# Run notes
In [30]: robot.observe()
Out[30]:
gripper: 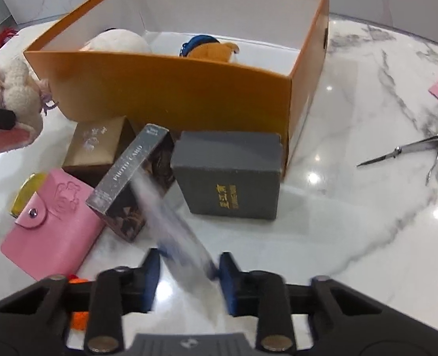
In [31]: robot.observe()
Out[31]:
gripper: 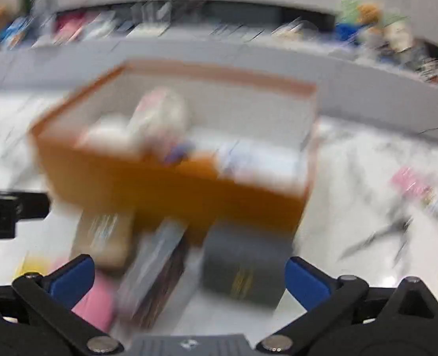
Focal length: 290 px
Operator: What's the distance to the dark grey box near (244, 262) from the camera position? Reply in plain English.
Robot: Close to 22.1 centimetres.
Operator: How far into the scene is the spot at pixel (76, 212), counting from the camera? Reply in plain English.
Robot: 33.0 centimetres.
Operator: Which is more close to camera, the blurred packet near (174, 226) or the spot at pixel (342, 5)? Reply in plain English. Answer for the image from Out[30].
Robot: The blurred packet near (174, 226), I think.
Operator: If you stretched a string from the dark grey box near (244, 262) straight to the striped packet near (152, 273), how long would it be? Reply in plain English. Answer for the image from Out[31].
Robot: Just about 7.3 centimetres.
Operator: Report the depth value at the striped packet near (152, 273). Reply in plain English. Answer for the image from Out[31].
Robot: About 22.5 centimetres.
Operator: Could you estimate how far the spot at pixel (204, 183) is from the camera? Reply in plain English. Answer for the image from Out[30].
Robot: It's about 20.7 centimetres away.
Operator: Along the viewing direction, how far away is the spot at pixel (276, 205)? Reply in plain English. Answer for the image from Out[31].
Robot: The camera is 22.6 centimetres from the spot at pixel (276, 205).
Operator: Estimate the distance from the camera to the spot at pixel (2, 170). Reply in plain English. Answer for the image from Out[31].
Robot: That's 40.0 centimetres.
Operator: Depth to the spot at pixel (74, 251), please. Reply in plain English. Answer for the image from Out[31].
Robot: Close to 25.1 centimetres.
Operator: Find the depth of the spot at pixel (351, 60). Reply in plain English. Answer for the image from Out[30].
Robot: Roughly 35.2 centimetres from the viewpoint.
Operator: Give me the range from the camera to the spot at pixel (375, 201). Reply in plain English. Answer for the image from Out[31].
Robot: Depth: 38.2 centimetres.
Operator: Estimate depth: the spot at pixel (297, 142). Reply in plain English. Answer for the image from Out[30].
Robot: 28.4 centimetres, roughly.
